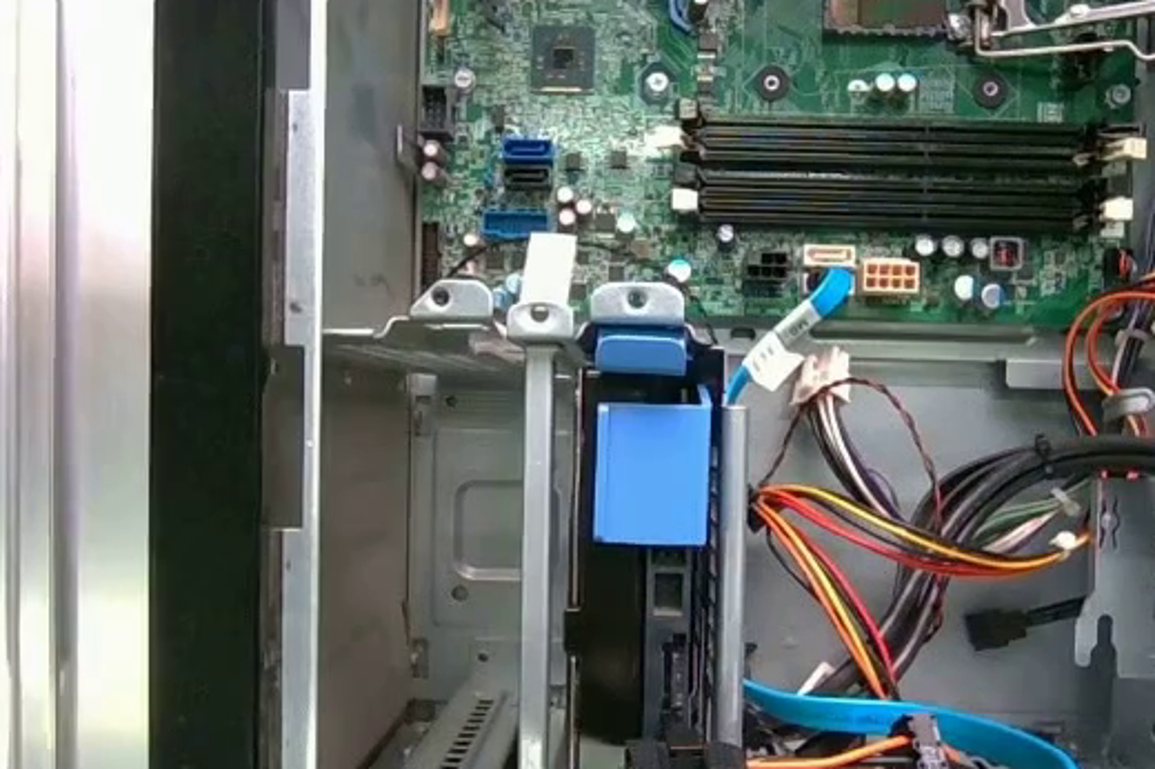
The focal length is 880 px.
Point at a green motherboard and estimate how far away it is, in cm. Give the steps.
Pixel: (731, 52)
Endpoints: (425, 102), (1134, 113)
Size in pixels = √((1134 - 425)² + (113 - 102)²) = 709 px
True size ≈ 24.1 cm
Depth = focal length · true size / size in pixels = 880 · 24.1 / 709 = 29.9 cm
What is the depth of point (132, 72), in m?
0.320
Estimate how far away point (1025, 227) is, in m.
0.294
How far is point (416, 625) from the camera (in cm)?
31.8
